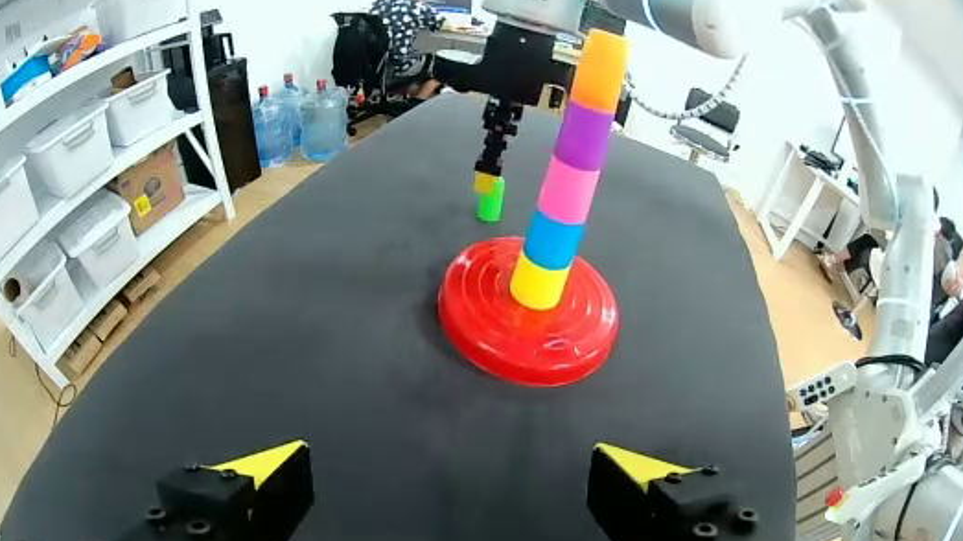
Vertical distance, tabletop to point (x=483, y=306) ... 0.023 m
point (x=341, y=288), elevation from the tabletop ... 0.000 m
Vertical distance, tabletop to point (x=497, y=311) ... 0.024 m
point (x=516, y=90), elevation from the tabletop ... 0.171 m
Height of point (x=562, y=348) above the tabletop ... 0.022 m
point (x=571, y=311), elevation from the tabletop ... 0.024 m
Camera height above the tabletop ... 0.263 m
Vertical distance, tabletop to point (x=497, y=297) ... 0.023 m
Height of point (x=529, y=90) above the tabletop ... 0.173 m
